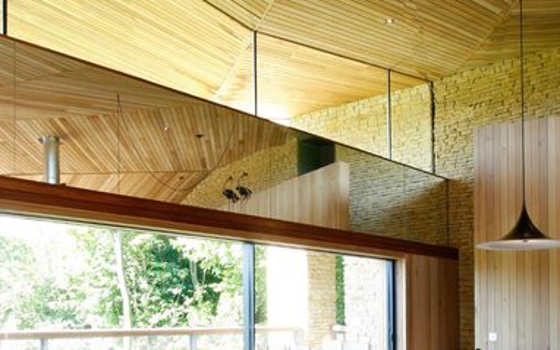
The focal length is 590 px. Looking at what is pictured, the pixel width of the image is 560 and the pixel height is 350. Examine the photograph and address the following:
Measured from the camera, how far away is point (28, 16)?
7.62 meters

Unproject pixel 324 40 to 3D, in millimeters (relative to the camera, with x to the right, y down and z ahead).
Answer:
(597, -1754, 8127)

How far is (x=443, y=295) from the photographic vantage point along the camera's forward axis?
8.57 metres

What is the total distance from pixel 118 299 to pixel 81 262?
824 mm

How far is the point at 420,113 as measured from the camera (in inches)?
388

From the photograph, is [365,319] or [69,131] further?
[365,319]

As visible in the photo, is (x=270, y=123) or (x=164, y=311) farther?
(x=164, y=311)

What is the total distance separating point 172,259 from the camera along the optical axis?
9610mm

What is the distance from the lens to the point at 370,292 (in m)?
8.96

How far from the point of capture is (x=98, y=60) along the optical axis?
8625 millimetres

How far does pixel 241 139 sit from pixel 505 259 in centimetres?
330

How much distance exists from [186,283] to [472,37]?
5610mm

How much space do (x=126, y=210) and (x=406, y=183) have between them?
4.94 m

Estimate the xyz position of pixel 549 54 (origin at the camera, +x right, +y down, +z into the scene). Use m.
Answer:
(3.80, -1.66, 8.57)

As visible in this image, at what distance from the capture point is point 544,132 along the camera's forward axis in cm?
668

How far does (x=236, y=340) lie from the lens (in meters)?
8.63

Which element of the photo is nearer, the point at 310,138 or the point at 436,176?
the point at 310,138

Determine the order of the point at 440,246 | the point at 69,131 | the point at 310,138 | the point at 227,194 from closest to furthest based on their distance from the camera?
the point at 69,131, the point at 227,194, the point at 310,138, the point at 440,246

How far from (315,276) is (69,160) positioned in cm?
578

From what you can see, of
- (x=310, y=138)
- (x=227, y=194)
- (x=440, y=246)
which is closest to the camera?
(x=227, y=194)

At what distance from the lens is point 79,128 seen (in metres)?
5.03

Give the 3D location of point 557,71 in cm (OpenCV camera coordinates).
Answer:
(386, -142, 842)

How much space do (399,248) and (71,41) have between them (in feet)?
17.0
